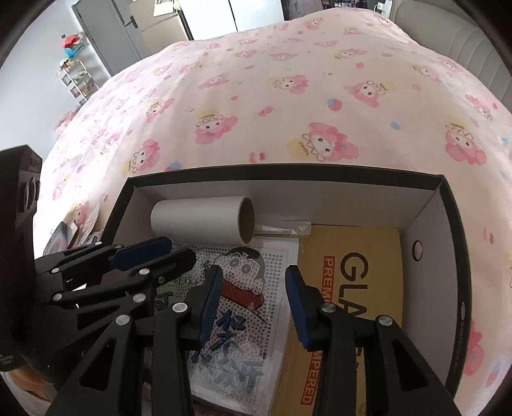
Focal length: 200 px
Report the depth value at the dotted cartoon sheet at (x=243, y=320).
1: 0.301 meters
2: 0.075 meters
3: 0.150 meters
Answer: 3
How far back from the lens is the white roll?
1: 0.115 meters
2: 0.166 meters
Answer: 2
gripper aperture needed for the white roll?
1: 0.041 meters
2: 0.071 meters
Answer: 1
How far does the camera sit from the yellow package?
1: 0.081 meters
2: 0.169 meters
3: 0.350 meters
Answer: 2
